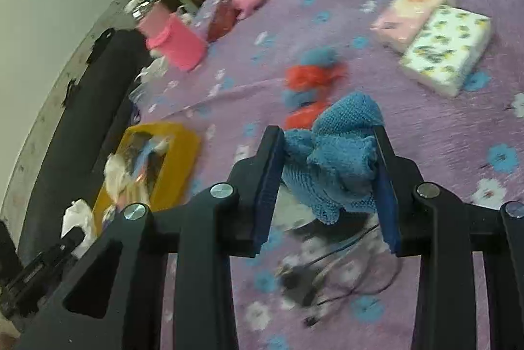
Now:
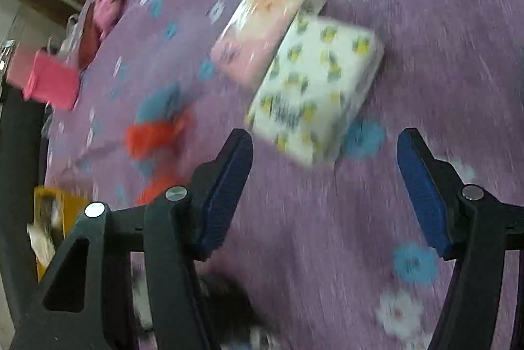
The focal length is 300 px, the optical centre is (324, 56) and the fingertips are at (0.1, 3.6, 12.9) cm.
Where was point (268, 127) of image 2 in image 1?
[418, 64]
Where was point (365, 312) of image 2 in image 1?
[467, 189]
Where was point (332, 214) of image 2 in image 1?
[451, 125]
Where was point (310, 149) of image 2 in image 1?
[448, 74]
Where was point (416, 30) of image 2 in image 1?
[510, 24]
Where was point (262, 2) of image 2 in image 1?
out of view
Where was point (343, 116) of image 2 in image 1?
[468, 59]
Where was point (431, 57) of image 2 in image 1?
[519, 39]
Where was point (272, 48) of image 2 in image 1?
[420, 24]
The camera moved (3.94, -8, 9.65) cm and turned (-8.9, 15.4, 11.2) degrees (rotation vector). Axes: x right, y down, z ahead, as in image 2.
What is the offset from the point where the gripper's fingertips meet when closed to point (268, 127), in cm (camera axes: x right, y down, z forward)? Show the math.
Same point in image 1: (418, 64)
Lens distortion: small
Corrected for the turn = (418, 64) rotated by (8.9, -15.4, -11.2) degrees = (331, 8)
Parallax in y = 8 - 127 = -119 px
Pixels from centre = 8 - 56 = -48 px
Depth = (focal length · move down - pixels from centre · move ahead) / parallax = (300 · (-8) - (-48) · 9.65) / (-119) = (-2400 - (-463.2)) / (-119) = -1936.8 / (-119) = 16.3 cm
Right of the camera ≈ -3.1 cm
Down from the camera ≈ 4.0 cm
From the fingertips = (right, down, depth) - fingertips = (-3.1, 4.0, 16.3) - (0.1, 3.6, 12.9) = (-3.2, 0.4, 3.4) cm
Is that point where the fingertips would close? no
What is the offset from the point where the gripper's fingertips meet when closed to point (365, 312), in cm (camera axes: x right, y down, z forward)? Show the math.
Same point in image 1: (467, 189)
Lens distortion: too large to triangulate
Depth by eye ≈ 11.1 cm
Right of the camera ≈ 2.1 cm
Down from the camera ≈ 13.2 cm
From the fingertips = (right, down, depth) - fingertips = (2.1, 13.2, 11.1) - (0.1, 3.6, 12.9) = (2.0, 9.6, -1.8) cm
Is that point where the fingertips would close? no
